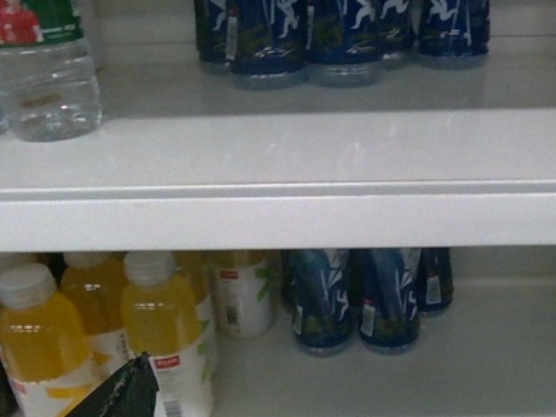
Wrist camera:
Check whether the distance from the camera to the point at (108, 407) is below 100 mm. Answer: yes
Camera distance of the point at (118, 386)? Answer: 8.8 cm
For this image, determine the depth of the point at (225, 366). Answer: 63.7 cm
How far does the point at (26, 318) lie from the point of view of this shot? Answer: 47.4 cm
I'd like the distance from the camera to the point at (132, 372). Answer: 9.2 cm
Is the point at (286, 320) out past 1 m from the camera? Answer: no
